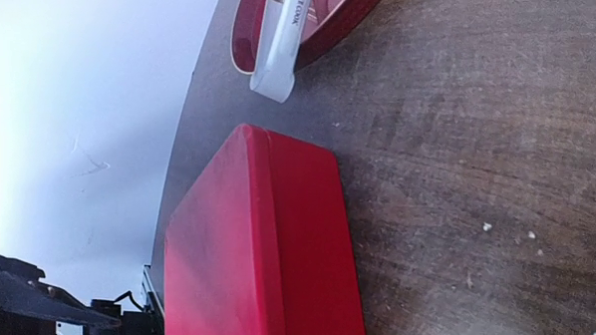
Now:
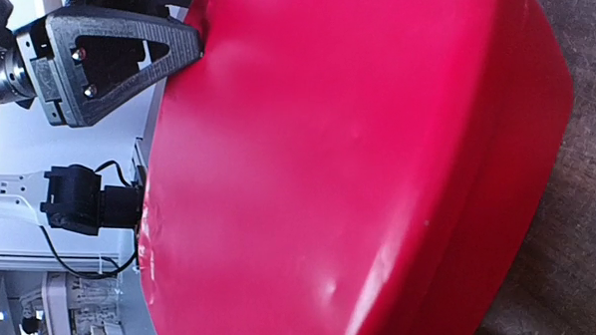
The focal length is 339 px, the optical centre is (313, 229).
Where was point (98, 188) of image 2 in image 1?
[118, 315]
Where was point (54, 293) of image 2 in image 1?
out of view
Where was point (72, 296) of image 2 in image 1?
out of view
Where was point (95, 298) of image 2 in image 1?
out of view
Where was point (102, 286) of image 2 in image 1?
out of view
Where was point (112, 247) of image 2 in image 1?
out of view
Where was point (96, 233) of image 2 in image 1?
out of view
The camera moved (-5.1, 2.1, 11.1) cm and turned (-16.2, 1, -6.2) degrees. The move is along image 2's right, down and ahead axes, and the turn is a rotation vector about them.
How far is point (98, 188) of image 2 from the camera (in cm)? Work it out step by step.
Match in image 1: (118, 315)
Lens distortion: too large to triangulate
Estimated depth ~ 40.9 cm
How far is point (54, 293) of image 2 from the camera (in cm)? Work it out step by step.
Match in image 1: out of view, so can't triangulate
Estimated depth ~ 59.4 cm
